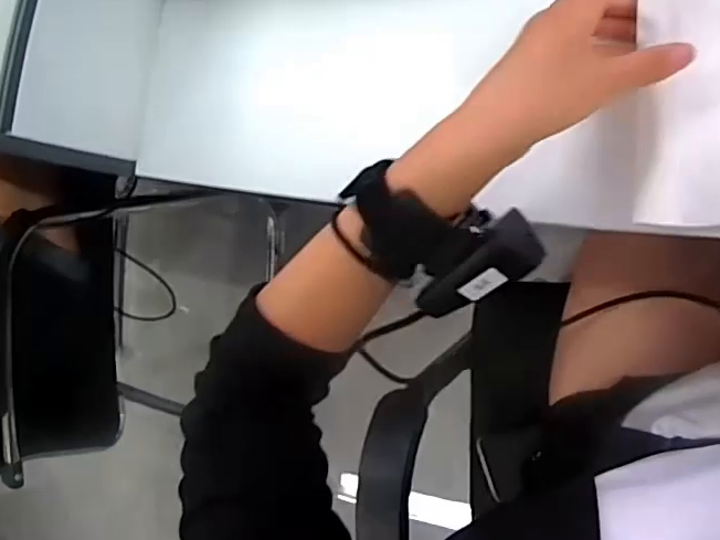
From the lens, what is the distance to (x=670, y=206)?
0.317 metres

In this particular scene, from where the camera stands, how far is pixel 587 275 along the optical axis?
0.570 meters

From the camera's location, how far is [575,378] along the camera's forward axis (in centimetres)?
55.1

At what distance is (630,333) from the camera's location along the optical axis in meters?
0.530

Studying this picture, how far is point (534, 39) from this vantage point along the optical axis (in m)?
0.296

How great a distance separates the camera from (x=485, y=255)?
33.5cm

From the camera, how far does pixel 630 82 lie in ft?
0.943

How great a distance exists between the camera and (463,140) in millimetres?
302

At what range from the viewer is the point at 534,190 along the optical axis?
15.45 inches
